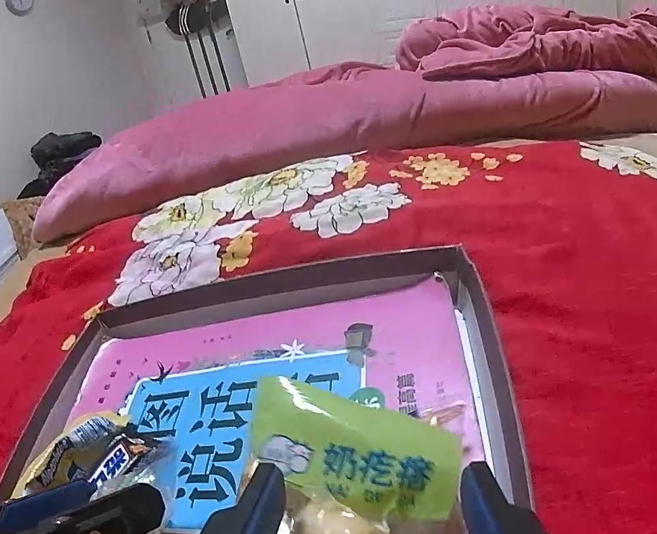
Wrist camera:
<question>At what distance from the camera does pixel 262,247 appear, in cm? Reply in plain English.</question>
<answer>Pixel 262,247 is at a depth of 35.7 centimetres.</answer>
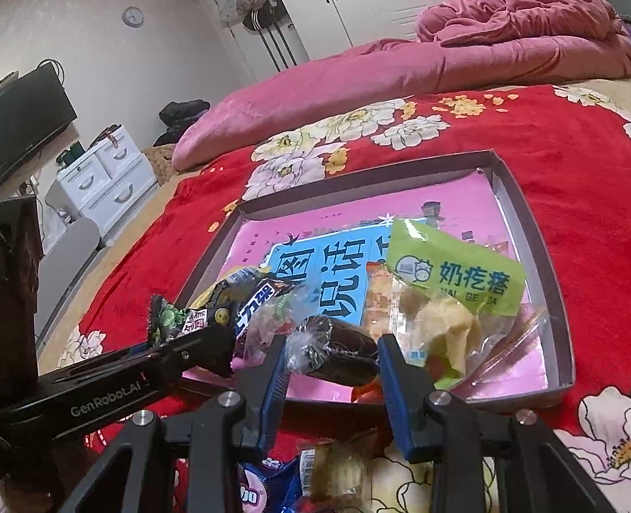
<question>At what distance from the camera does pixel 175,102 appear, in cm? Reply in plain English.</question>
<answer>Pixel 175,102 is at a depth of 196.7 centimetres.</answer>
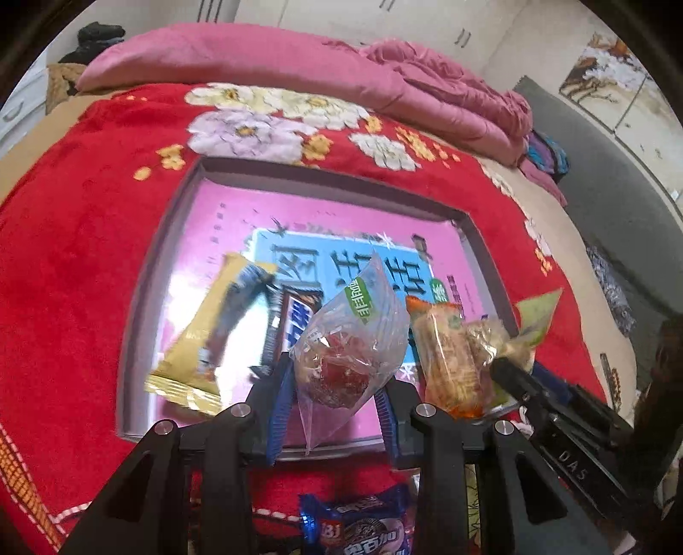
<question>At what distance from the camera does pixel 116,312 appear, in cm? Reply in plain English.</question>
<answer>Pixel 116,312 is at a depth of 13.3 centimetres.</answer>
